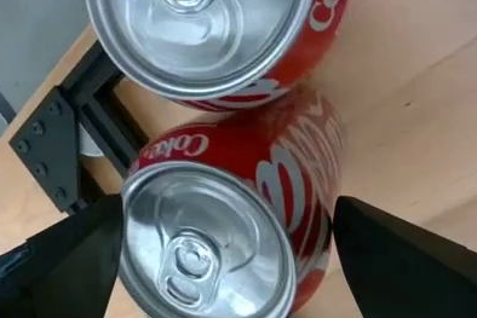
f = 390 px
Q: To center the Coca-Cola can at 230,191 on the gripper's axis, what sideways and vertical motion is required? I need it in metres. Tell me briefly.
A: It needs 0.002 m to the right and 0.012 m up.
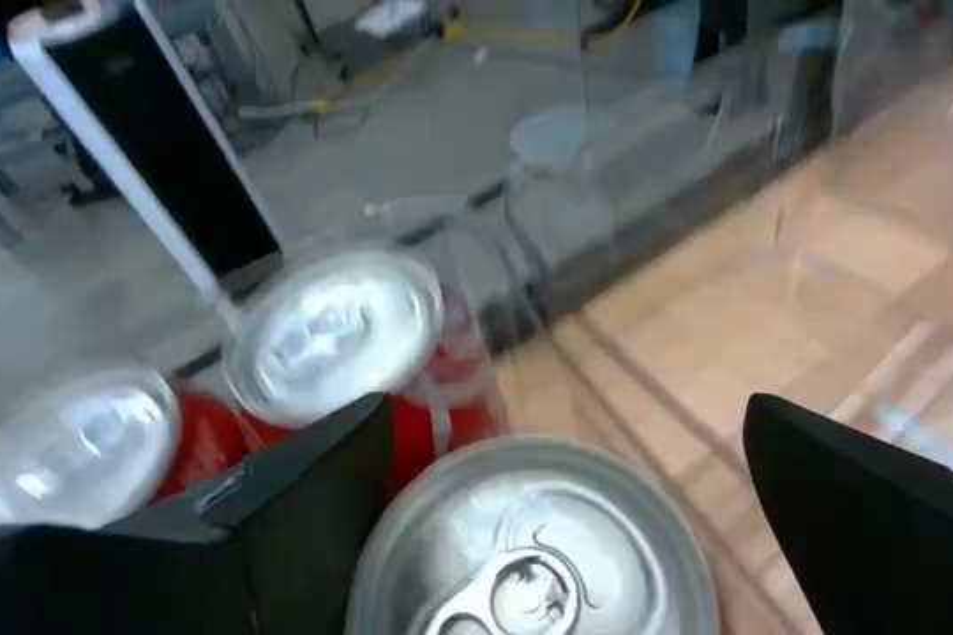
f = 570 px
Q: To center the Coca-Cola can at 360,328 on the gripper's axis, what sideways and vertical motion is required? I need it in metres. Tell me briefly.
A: It needs 0.044 m to the left and 0.007 m up.
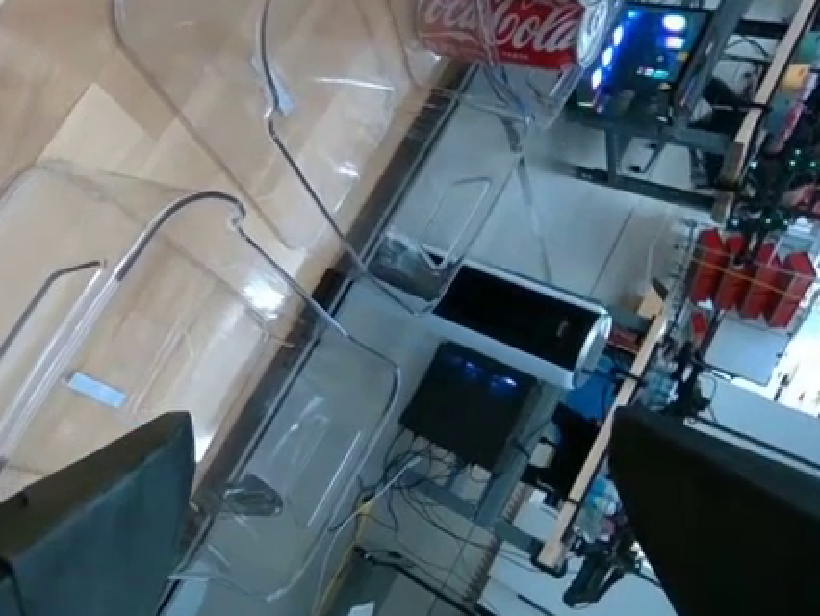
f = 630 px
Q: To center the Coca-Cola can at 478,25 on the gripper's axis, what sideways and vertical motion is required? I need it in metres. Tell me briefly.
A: It needs 0.085 m to the right and 0.105 m up.
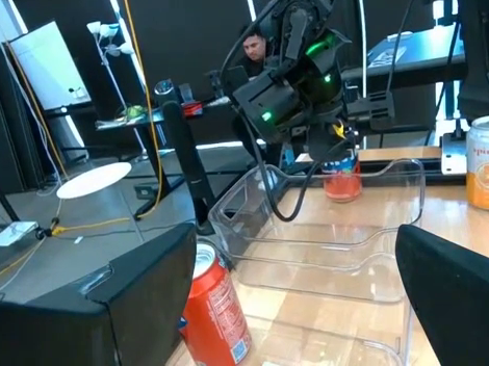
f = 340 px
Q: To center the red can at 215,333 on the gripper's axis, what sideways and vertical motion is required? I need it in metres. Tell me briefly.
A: It needs 0.047 m to the left and 0.184 m down.
